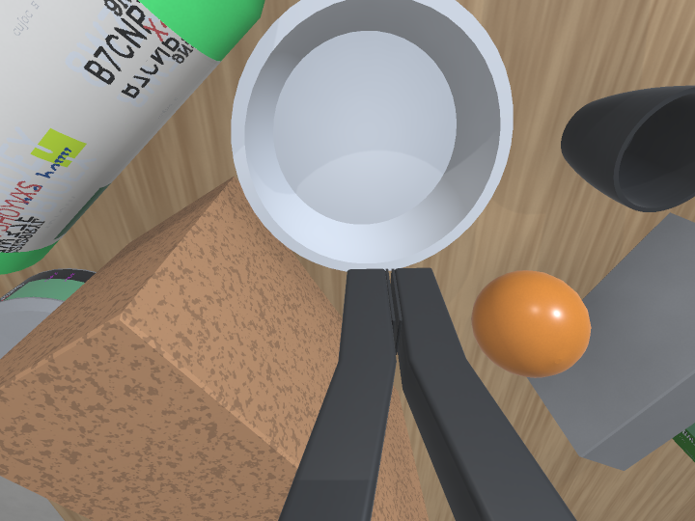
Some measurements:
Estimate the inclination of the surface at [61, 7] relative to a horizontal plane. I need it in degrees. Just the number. 11
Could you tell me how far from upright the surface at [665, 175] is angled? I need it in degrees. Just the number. 6
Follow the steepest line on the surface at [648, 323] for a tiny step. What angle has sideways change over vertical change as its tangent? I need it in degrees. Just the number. 0
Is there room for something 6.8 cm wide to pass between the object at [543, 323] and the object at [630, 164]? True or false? false
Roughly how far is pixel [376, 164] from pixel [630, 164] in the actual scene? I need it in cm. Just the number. 12.0
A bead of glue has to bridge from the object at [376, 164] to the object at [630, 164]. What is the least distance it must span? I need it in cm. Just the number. 3.6
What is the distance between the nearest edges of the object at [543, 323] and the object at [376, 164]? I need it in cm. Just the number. 4.5
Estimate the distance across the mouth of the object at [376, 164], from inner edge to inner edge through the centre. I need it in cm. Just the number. 9.8
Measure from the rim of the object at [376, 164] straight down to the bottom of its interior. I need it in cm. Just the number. 2.9
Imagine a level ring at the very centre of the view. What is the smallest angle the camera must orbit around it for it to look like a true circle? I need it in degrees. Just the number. 29
